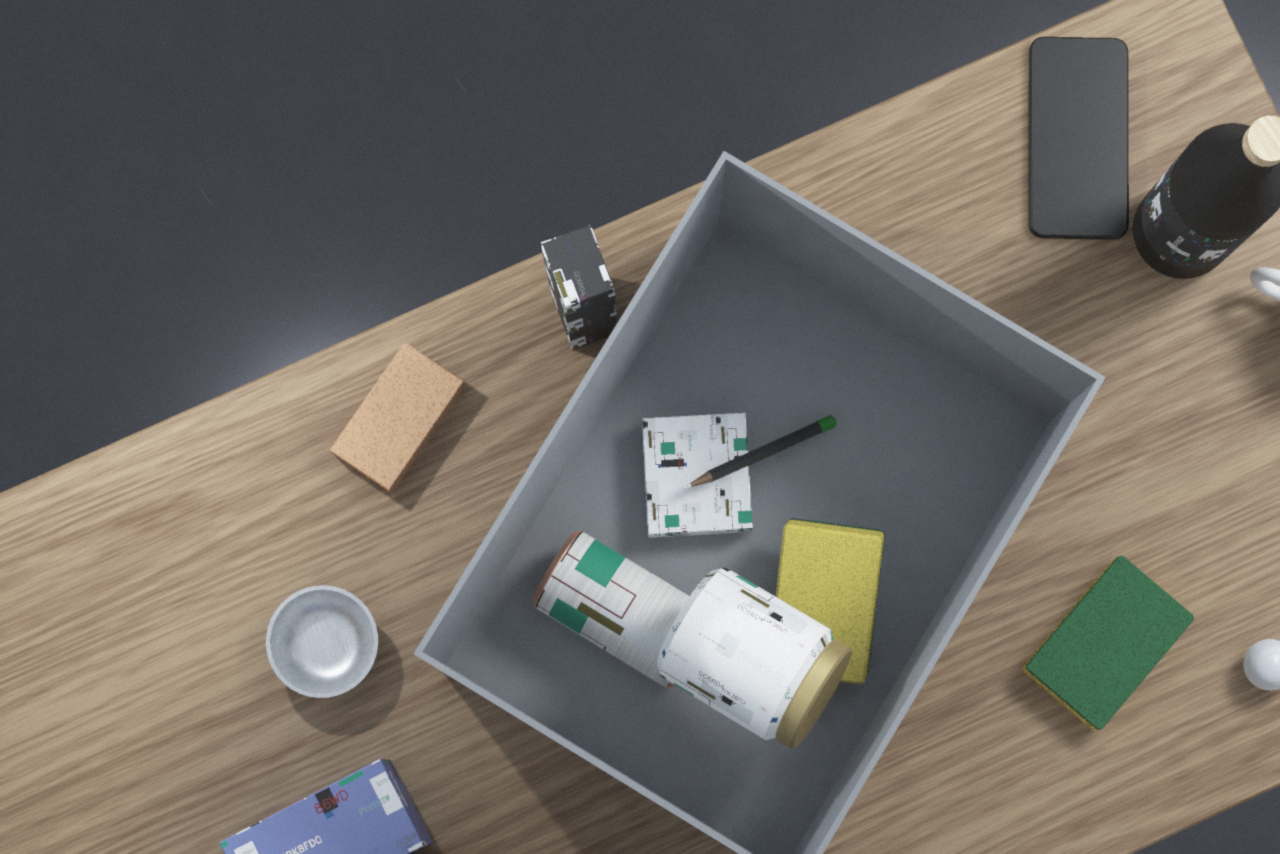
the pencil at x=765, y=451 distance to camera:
204cm
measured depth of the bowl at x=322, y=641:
205cm
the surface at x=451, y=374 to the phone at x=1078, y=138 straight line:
51cm
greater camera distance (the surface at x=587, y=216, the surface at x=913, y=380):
the surface at x=587, y=216
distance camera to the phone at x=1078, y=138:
209cm
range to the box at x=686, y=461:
204cm
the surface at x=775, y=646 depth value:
189cm
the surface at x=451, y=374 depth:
206cm
